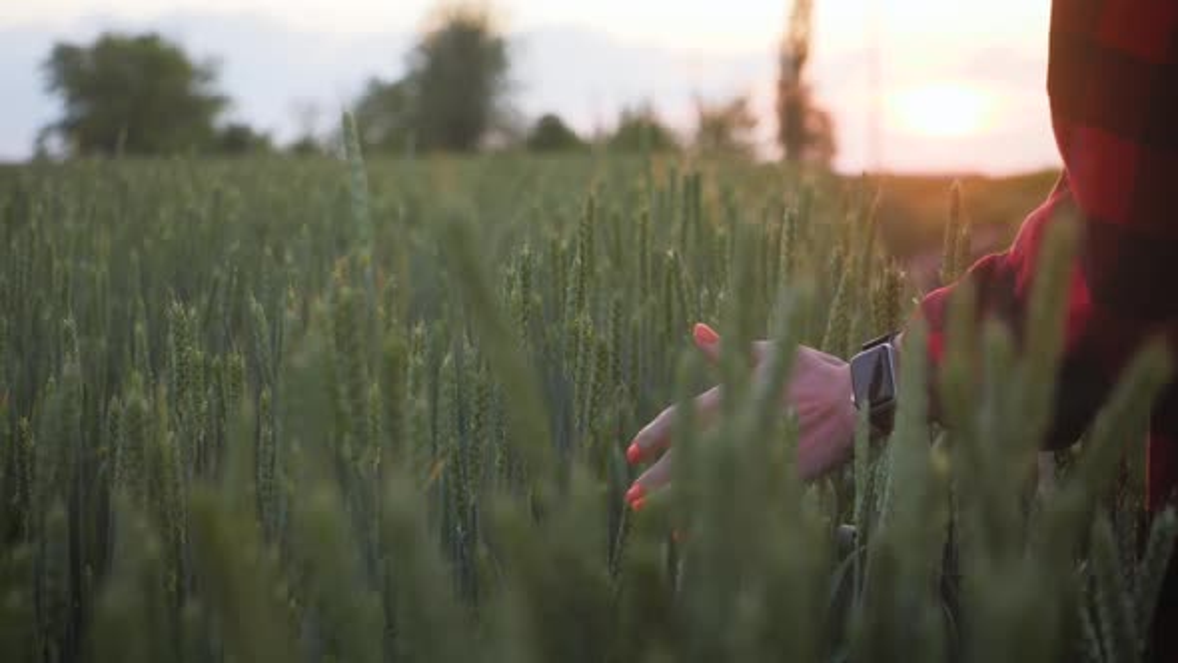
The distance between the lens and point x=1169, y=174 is 45.8 inches.
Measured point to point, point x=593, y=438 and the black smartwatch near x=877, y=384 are 8.1 inches apart.
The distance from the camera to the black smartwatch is 47.3 inches.
